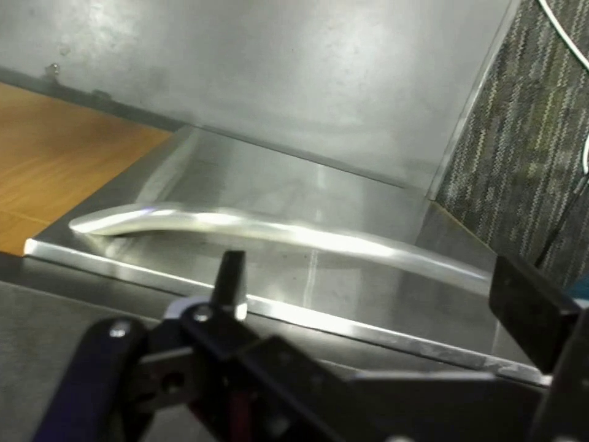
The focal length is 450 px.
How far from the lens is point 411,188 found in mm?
1245

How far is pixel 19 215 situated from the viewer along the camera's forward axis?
0.458 m

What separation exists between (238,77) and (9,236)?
2.526 ft

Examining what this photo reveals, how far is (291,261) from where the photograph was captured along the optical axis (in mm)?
442

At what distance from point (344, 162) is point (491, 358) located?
84.8 centimetres

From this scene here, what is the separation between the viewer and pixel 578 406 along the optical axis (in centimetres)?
7.8

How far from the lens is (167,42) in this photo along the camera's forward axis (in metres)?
1.036

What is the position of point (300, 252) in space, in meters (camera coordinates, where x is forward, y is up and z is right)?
(0.461, -0.032, 0.006)

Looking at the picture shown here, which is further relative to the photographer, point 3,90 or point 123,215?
point 3,90

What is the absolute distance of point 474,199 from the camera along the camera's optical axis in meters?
1.272

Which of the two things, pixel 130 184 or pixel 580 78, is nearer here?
pixel 130 184

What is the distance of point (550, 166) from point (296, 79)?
74.7 cm

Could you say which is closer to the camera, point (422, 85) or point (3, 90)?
point (3, 90)

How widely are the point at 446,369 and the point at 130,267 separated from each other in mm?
273

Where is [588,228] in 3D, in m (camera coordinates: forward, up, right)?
(1.323, -0.020, 0.855)

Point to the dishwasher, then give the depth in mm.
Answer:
(275, 276), 406 mm

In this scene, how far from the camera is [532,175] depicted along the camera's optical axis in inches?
49.63

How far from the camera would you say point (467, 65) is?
114.2 centimetres
